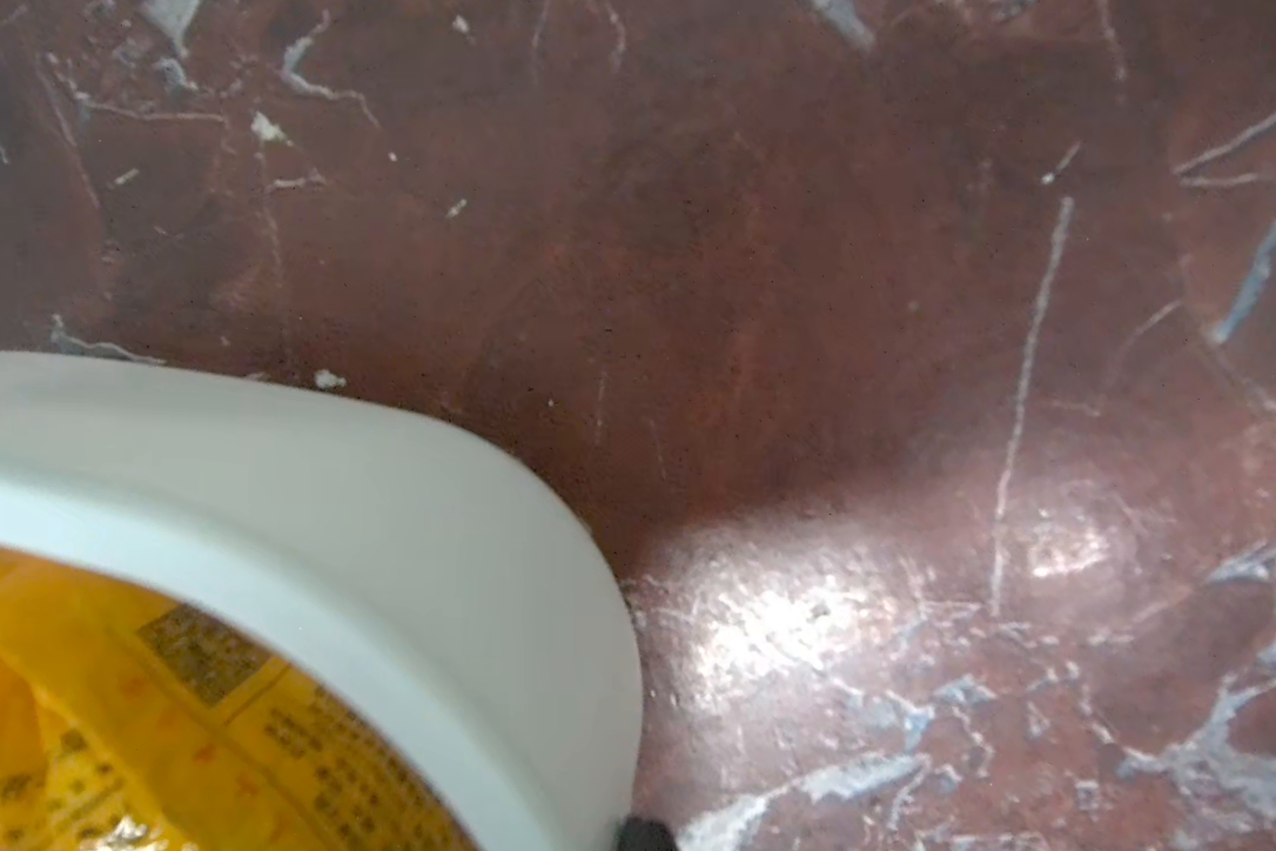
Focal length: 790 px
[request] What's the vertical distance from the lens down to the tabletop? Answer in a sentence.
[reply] The lens's height over the tabletop is 4.9 inches.
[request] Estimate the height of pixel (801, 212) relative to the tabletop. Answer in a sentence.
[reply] Pixel (801, 212) is 0.0 inches above the tabletop.
